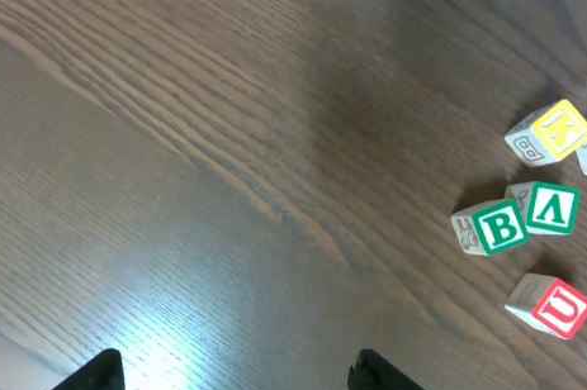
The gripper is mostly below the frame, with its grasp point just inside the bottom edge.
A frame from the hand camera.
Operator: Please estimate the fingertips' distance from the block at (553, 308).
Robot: ~0.269 metres
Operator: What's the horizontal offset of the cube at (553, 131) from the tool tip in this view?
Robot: Right by 0.208 metres
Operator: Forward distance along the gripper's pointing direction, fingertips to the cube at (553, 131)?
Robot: ~0.195 metres
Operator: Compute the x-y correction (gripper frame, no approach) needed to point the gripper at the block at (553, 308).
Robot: Right by 0.208 metres, then down by 0.091 metres
